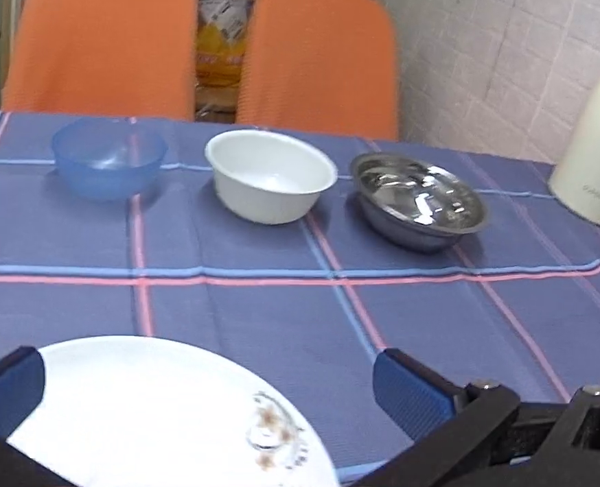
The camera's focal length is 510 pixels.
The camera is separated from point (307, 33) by 101 cm.
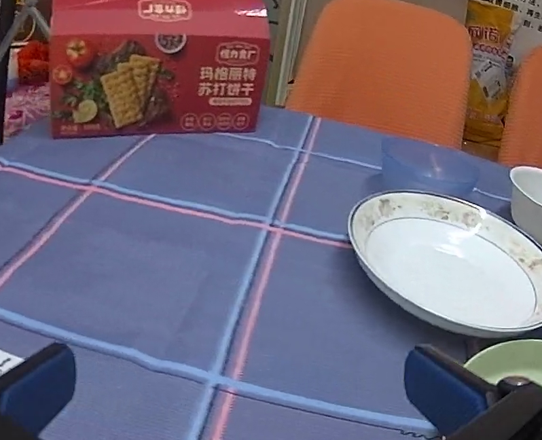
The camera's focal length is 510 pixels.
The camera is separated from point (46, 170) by 42 cm.
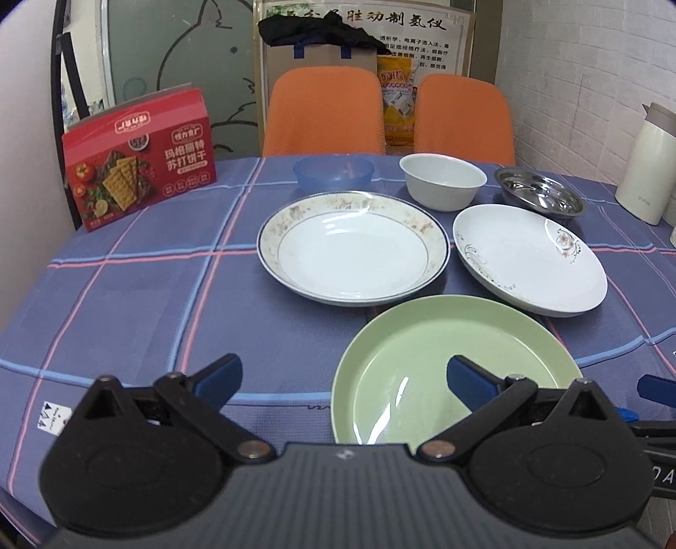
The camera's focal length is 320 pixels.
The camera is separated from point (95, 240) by 33 cm.
